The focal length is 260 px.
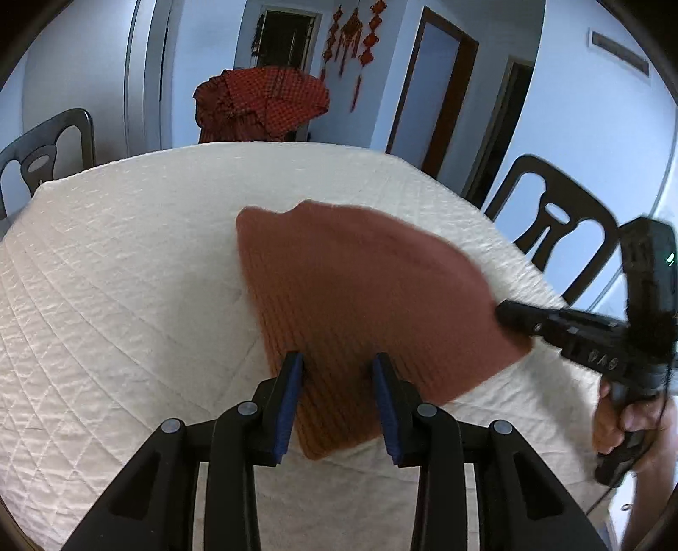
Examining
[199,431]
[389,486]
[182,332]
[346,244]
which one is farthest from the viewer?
[346,244]

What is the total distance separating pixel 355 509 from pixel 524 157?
829mm

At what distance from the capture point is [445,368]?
0.478 feet

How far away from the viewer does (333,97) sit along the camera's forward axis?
90.28 inches

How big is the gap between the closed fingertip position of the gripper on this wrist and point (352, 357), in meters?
0.014

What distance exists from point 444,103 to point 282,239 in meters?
3.393

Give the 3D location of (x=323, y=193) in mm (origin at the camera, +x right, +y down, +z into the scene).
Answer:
(-13, -129, 328)

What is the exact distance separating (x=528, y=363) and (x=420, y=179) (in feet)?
1.348

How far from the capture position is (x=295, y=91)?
2.179ft

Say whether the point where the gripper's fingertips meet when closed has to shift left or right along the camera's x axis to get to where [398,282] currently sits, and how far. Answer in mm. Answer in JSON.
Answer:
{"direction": "right", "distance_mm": 48}

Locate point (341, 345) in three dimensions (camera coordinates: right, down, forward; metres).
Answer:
(0.005, 0.030, 0.143)

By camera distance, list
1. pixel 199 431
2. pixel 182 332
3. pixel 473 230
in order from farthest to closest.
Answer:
pixel 473 230, pixel 182 332, pixel 199 431

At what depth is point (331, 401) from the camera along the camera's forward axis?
0.395ft

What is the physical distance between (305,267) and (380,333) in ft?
0.227

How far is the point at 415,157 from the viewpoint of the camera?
2.805 metres

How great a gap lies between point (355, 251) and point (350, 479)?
0.158m

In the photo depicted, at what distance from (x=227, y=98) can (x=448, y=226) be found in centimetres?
77.4

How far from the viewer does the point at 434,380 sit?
0.140 meters

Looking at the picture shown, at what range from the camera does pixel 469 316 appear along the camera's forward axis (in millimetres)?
179

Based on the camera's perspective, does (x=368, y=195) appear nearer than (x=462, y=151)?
Yes

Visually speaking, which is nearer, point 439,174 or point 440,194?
point 440,194

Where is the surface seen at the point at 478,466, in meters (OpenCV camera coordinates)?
(0.048, 0.057, 0.062)

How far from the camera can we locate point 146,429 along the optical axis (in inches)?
3.98

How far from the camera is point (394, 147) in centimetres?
251.2

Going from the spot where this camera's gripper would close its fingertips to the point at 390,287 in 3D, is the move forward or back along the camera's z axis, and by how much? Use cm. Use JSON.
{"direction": "forward", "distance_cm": 5.1}

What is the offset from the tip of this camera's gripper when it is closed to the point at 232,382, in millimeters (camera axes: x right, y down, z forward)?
(-56, 16, 3)

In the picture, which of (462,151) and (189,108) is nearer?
(189,108)
